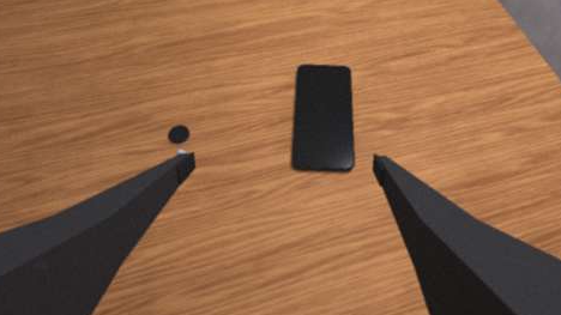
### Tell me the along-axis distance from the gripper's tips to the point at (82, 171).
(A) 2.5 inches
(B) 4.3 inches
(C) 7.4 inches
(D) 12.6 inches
C

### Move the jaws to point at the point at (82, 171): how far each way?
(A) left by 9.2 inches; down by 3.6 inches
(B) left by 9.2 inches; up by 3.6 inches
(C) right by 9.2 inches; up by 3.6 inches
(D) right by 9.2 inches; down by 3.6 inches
A

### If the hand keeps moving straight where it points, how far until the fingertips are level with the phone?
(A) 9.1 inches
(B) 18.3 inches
A

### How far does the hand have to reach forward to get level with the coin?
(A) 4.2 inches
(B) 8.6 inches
B

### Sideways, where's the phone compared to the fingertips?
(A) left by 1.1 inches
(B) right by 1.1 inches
B

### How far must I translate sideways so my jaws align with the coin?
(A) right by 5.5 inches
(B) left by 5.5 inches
B

